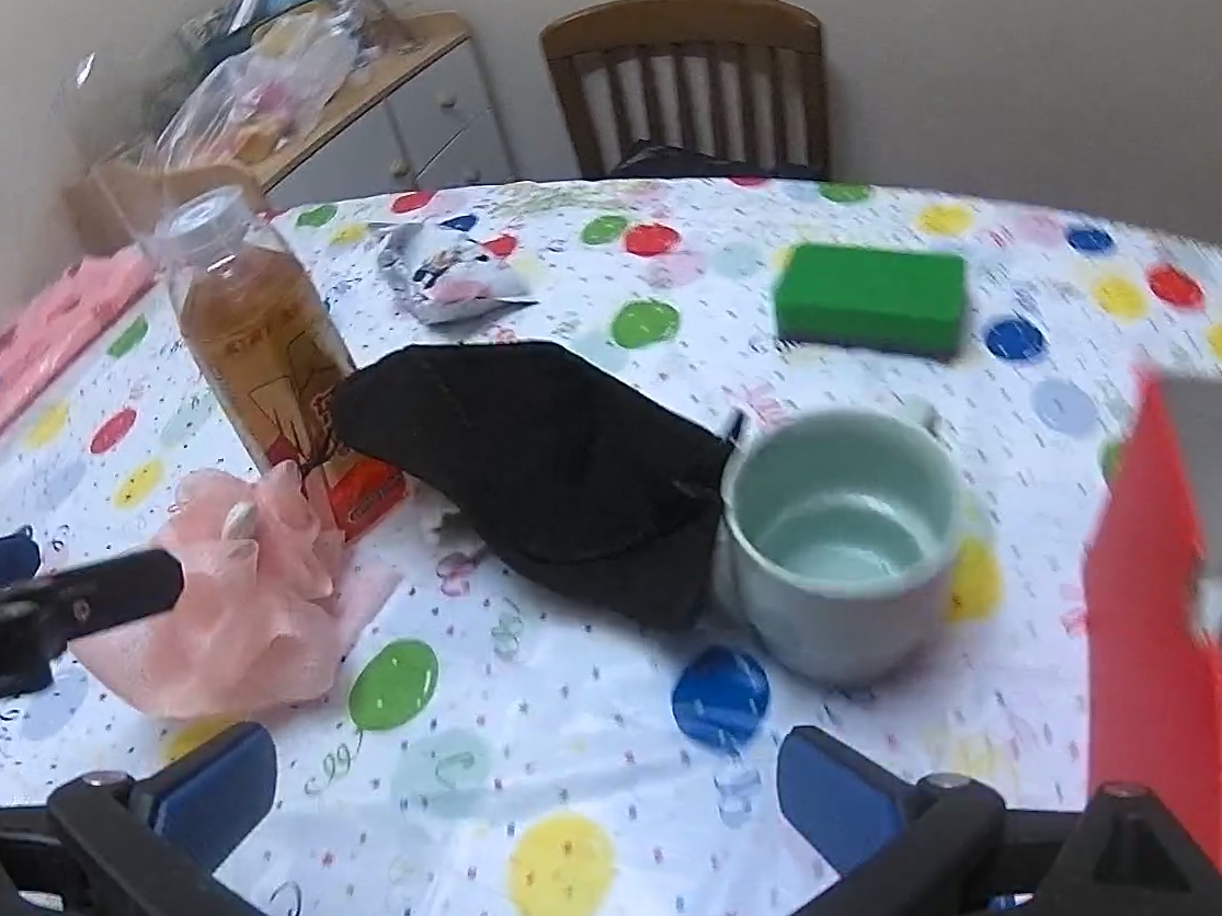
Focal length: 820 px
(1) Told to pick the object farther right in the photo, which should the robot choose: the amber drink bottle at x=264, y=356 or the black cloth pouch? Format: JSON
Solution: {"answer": "the black cloth pouch"}
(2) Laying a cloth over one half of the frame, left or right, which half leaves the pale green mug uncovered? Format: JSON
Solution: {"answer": "left"}
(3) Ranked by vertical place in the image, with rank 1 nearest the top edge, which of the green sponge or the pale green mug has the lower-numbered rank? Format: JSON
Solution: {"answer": "the green sponge"}
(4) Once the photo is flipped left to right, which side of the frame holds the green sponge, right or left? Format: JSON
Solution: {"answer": "left"}
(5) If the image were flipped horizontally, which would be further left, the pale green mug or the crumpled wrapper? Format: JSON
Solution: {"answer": "the pale green mug"}
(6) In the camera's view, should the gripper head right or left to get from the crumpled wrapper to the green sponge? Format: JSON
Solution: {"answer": "right"}
